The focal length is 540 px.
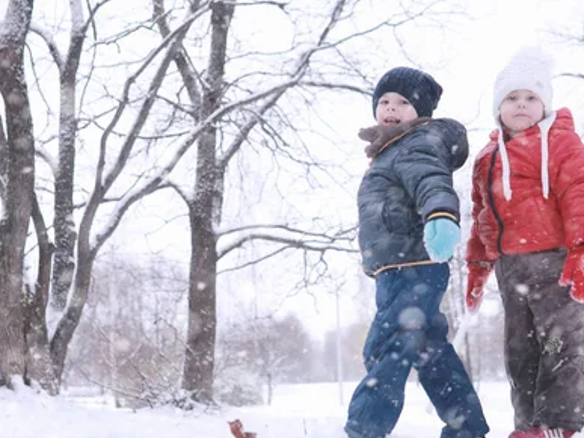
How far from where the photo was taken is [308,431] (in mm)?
2676

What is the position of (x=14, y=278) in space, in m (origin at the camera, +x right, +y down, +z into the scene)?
(-2.12, 0.46, 4.15)

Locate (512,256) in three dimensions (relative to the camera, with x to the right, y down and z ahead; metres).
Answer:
(1.03, 0.17, 2.52)

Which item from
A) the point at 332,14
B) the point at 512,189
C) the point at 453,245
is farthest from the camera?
the point at 332,14

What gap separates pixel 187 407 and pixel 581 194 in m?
4.07

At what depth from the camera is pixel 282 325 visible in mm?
30211

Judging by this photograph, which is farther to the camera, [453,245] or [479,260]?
[479,260]

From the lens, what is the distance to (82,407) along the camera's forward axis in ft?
13.1

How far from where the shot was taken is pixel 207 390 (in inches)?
235

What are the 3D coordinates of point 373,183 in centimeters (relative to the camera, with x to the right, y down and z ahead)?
(38, -17, 251)

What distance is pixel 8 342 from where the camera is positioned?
159 inches

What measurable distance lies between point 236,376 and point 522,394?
24.6 metres

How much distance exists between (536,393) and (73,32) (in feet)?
16.2

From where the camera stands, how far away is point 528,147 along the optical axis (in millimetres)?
2538

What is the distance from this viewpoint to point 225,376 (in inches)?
900

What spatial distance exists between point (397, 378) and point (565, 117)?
150 cm

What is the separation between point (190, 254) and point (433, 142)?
458 centimetres

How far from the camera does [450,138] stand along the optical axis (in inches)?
97.5

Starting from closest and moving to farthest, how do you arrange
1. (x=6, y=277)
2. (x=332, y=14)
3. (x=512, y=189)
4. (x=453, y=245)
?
1. (x=453, y=245)
2. (x=512, y=189)
3. (x=6, y=277)
4. (x=332, y=14)

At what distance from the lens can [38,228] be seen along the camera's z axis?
15.4 feet

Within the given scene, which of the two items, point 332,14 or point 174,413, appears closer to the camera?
point 174,413

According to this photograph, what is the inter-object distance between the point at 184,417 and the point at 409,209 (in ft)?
9.49

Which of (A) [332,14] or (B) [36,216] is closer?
(B) [36,216]
